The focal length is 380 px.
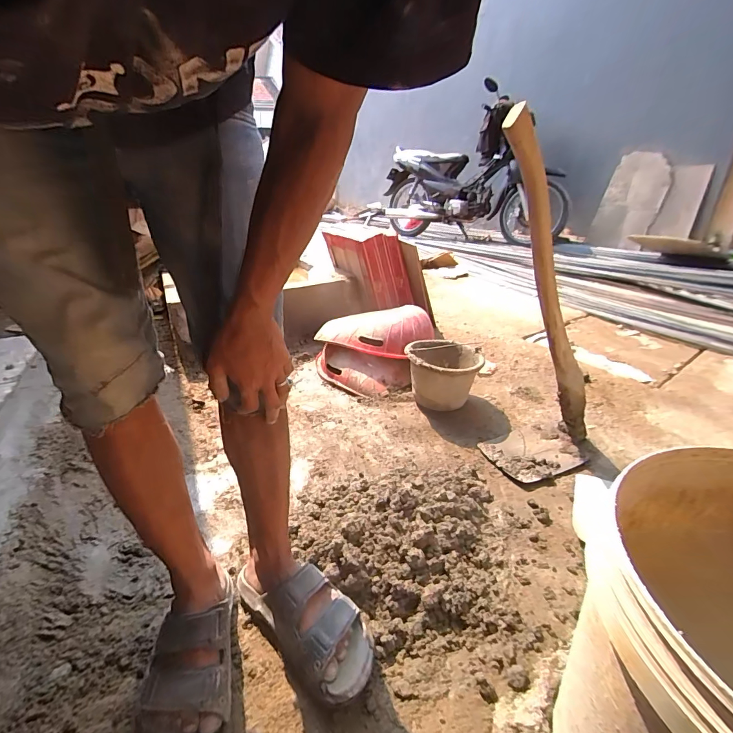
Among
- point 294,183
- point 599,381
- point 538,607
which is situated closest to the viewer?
point 294,183

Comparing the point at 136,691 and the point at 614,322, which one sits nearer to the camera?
the point at 136,691

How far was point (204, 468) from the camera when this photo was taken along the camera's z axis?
916mm

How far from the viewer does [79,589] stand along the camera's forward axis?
61.4 cm

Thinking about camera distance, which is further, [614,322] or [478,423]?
[614,322]

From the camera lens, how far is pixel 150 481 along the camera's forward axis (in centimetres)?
50.8

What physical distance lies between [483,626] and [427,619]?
8.7 cm

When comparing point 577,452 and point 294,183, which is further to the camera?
point 577,452

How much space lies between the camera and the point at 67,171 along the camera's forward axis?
373 millimetres

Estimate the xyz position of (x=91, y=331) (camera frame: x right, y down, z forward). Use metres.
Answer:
(-0.295, -0.038, 0.411)

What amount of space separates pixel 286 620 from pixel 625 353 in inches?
61.69

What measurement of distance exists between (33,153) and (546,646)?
34.24 inches

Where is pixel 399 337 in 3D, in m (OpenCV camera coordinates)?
(0.105, -0.094, 1.231)

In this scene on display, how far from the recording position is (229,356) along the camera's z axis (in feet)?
1.527

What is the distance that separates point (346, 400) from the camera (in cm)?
118.6

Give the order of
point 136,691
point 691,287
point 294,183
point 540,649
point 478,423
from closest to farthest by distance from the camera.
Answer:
point 294,183
point 136,691
point 540,649
point 478,423
point 691,287

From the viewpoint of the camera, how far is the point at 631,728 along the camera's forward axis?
0.291m

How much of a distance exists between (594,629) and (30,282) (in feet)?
2.066

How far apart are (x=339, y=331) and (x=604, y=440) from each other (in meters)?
0.825

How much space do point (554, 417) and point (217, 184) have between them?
1.021 m

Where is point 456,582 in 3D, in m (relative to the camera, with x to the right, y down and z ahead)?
(0.147, 0.353, 0.629)

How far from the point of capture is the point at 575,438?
3.231ft

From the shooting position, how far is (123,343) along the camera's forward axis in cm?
43.8
